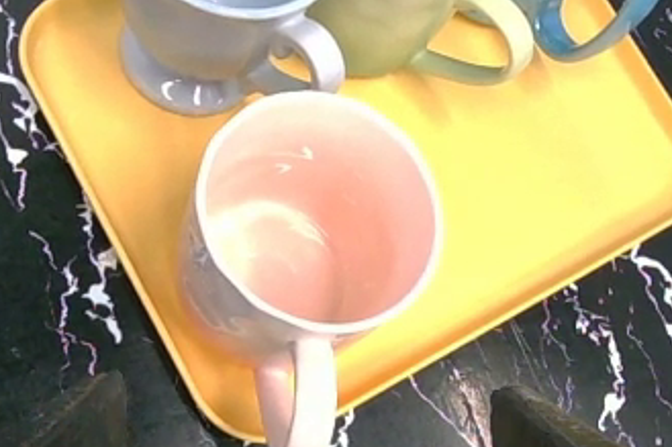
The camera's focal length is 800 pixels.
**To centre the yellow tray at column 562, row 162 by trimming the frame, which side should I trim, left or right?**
left

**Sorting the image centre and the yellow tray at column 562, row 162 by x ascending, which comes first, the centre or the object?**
the centre

